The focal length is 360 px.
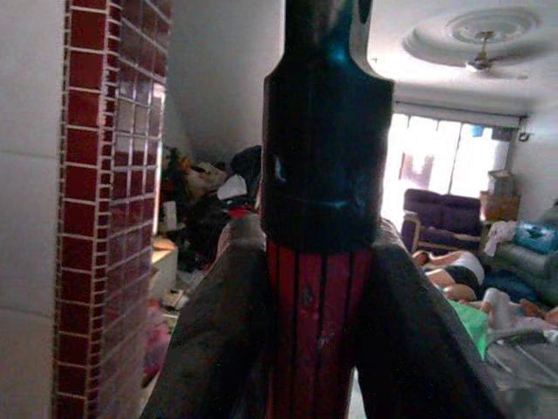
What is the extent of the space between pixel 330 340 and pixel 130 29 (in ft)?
1.751

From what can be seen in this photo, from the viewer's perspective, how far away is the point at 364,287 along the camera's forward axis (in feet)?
0.220

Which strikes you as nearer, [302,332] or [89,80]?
[302,332]

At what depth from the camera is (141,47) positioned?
1.679 feet

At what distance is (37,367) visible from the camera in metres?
0.520

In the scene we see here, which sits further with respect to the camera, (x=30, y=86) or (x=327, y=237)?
(x=30, y=86)

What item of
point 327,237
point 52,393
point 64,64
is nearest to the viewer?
point 327,237

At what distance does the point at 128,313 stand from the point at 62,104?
348 millimetres

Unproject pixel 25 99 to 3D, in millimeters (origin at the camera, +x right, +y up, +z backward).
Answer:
(-326, 138, -449)

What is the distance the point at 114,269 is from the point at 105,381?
18.3cm

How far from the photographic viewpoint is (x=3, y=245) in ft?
1.609

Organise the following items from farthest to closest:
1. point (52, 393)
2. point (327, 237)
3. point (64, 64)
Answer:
point (52, 393) → point (64, 64) → point (327, 237)

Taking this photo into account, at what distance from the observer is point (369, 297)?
6.7cm

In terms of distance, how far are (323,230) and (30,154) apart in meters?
0.527

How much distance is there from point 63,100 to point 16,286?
0.273 meters

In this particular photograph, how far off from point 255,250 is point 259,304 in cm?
1.3

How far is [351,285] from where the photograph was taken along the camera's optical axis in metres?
0.065

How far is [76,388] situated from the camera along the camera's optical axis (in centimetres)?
51.6

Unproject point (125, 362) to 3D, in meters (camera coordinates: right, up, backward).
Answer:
(-0.273, -0.270, -0.614)

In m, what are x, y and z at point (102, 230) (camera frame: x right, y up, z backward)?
(-0.245, -0.030, -0.483)

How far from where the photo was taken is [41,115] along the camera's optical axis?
45.0cm

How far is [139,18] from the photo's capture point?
49.4 cm

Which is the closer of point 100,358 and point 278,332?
point 278,332
